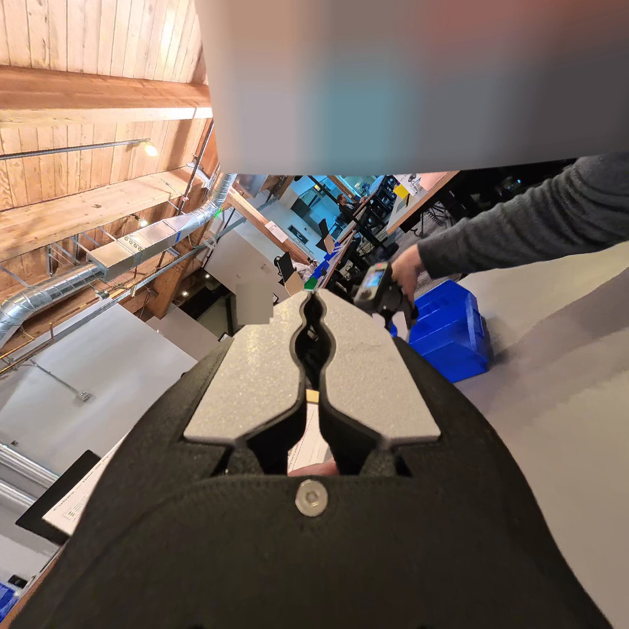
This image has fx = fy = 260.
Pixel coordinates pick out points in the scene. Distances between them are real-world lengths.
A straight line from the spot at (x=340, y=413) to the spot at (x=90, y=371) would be 195.7 in long.
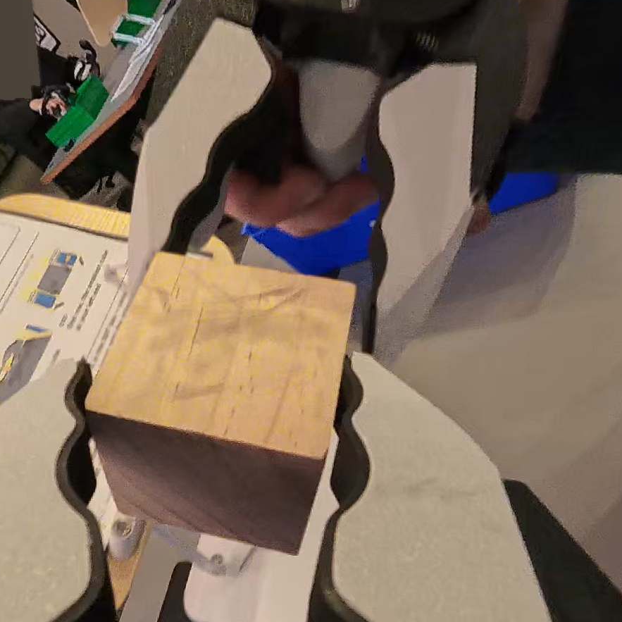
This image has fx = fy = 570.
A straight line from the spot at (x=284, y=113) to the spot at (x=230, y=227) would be 105.0 in long.
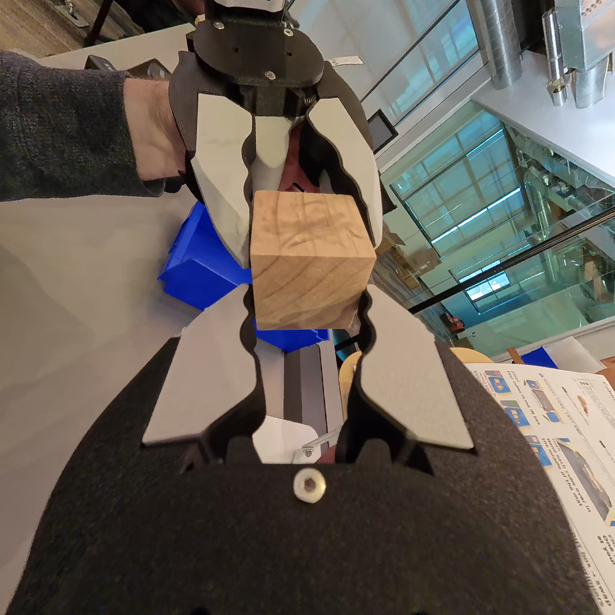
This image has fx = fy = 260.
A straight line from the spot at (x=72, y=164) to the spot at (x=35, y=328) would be 6.8 in long.
